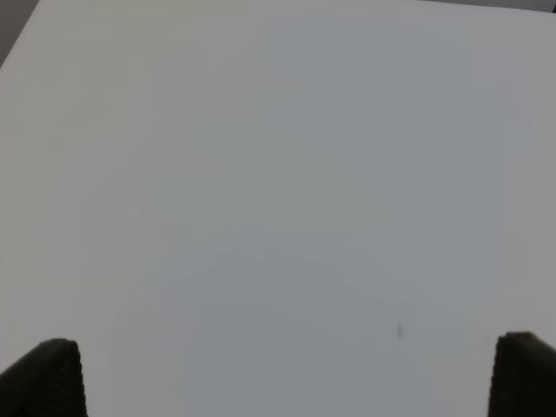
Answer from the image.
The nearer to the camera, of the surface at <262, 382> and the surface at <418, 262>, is the surface at <262, 382>.
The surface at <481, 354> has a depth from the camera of 38 cm.
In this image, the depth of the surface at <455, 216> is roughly 44 cm.
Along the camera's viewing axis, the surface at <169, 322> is 37 cm out.
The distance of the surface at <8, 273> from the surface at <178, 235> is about 10 cm.
